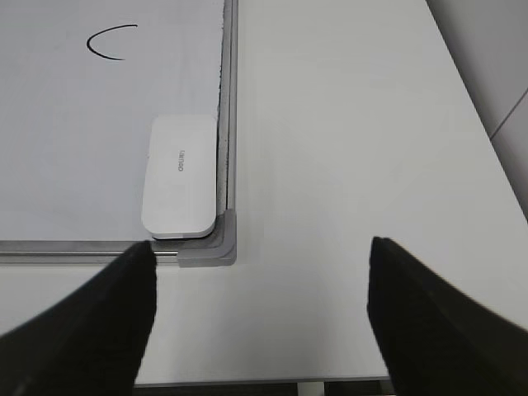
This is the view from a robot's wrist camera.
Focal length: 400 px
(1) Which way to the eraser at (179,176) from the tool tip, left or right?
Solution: left
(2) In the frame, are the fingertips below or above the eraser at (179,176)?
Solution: below
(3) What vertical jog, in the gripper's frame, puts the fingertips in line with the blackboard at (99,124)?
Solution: 4.4 cm down
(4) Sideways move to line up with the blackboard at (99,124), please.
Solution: 16.0 cm left
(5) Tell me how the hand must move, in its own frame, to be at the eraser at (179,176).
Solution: 6.7 cm left, 6.6 cm down, 22.2 cm forward
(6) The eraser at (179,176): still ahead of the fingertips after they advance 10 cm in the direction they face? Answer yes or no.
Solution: yes
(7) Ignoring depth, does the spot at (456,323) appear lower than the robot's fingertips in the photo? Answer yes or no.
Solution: yes
